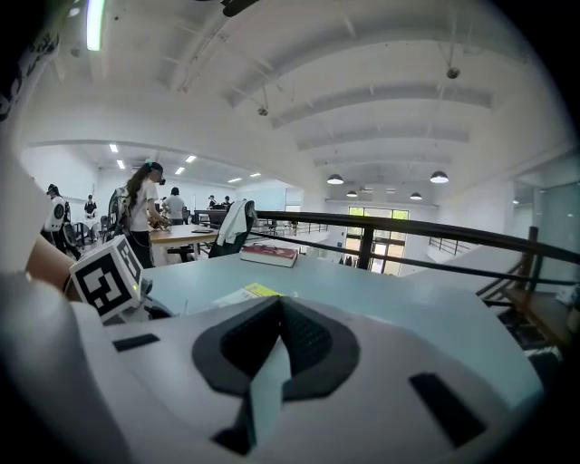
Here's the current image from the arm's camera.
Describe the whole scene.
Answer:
A gripper is held over a pale table beside a dark railing in a large white room with a high, beamed ceiling. On the left, several people stand near tables and chairs, and a cube with a black-and-white marker pattern is close to the camera. Hanging lamps and bright windows can be seen in the background.
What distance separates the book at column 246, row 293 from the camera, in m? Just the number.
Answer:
0.37
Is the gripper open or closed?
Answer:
The gripper looks closed or nearly closed, with its two dark fingers meeting at the far end.
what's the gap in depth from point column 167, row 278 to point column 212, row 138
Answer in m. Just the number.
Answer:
2.06
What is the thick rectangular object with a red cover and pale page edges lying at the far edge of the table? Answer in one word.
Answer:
Book
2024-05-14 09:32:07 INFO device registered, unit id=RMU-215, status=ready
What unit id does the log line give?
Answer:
The unit id is RMU-215.
